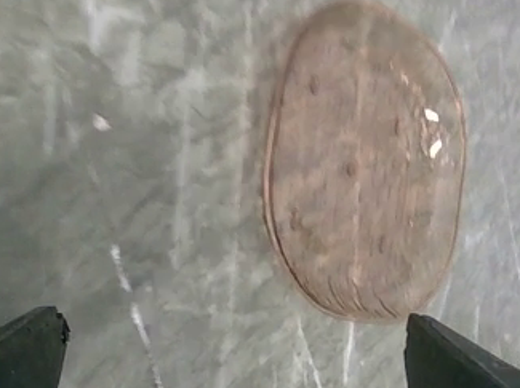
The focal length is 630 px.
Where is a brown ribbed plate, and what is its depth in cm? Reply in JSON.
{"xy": [365, 150], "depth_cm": 31.4}
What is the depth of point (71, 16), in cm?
20.7
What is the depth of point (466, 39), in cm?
37.5
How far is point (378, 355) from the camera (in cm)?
32.9
